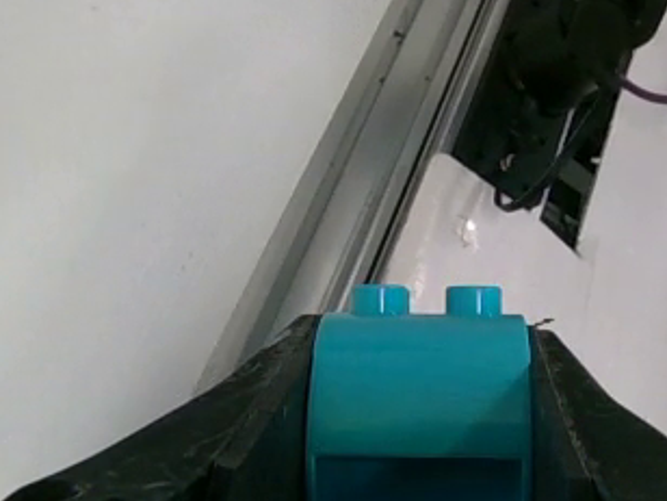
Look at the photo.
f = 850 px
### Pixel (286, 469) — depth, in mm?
115 mm

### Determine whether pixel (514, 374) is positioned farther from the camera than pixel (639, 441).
yes

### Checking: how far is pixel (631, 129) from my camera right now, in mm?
635 mm

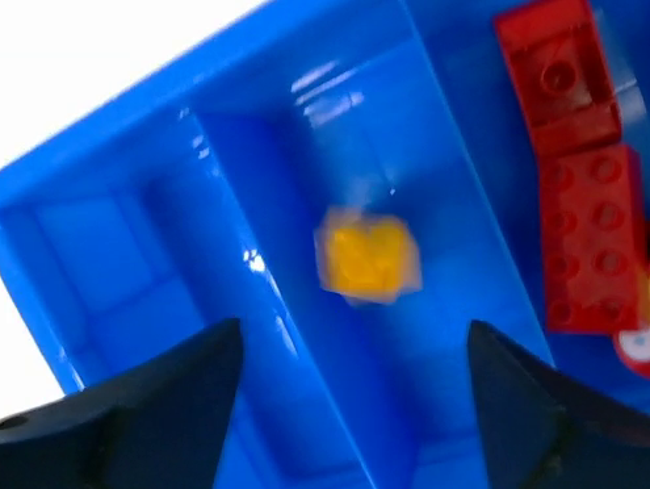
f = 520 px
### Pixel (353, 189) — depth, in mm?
238 mm

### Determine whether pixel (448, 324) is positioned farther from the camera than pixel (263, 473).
no

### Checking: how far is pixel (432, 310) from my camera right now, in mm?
237 mm

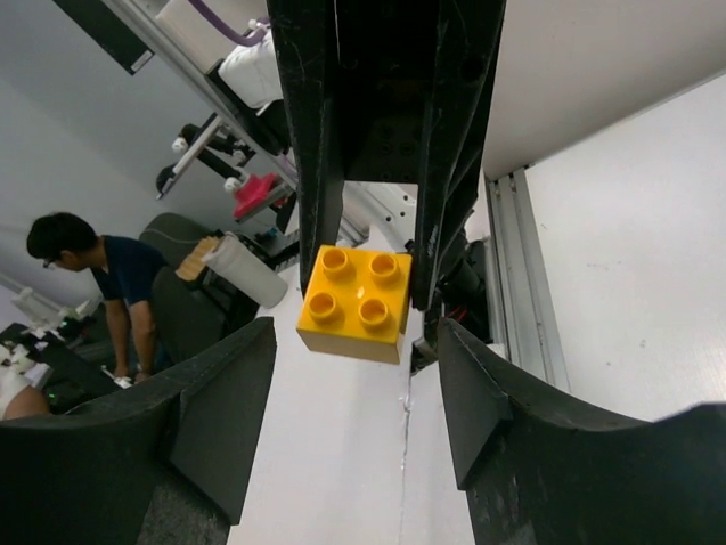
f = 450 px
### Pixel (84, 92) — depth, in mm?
2392 mm

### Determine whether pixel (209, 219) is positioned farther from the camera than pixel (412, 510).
yes

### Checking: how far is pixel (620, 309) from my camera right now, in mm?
504 mm

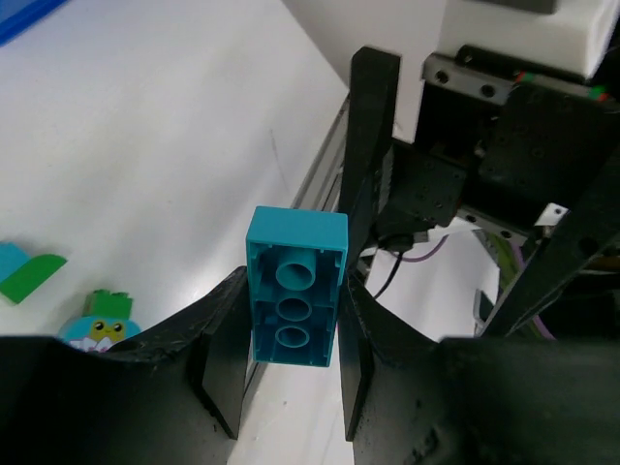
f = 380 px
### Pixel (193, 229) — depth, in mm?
430 mm

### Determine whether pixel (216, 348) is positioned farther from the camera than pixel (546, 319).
no

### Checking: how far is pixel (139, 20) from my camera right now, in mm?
428 mm

